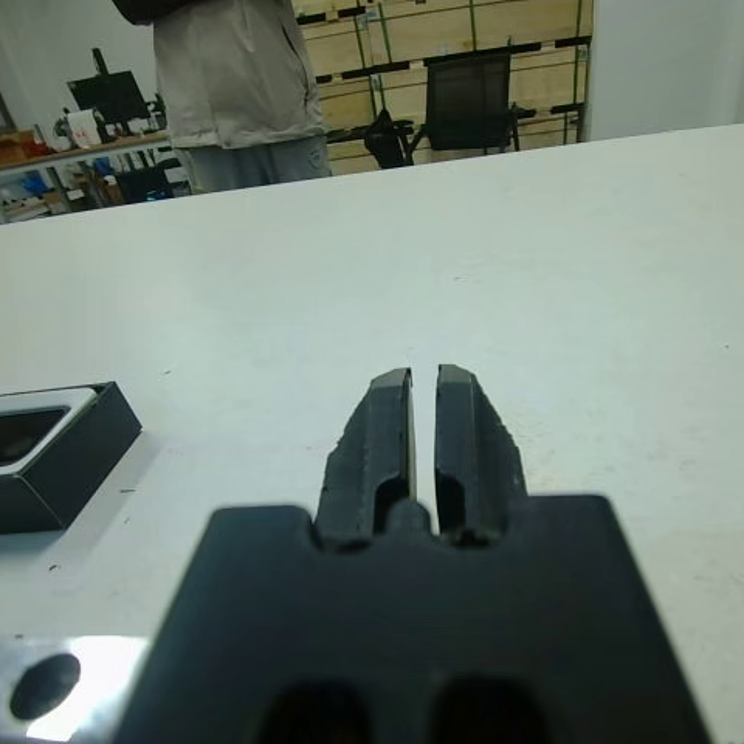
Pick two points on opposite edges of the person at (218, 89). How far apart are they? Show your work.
Real size ≈ 40.0 cm
Edge pixels: (161, 97), (314, 76)
Size in pixels = √((314 - 161)² + (97 - 76)²) = 154 px
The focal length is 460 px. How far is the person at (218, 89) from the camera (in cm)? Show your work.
Depth = focal length × real size / size in pixels = 460 × 40.0 / 154 = 119.5 cm
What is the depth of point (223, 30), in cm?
108.8
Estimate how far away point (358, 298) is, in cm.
25.5
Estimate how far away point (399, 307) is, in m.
0.238
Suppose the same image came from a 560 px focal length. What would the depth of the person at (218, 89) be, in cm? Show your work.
Depth = focal length × real size / size in pixels = 560 × 40.0 / 154 = 145.5 cm
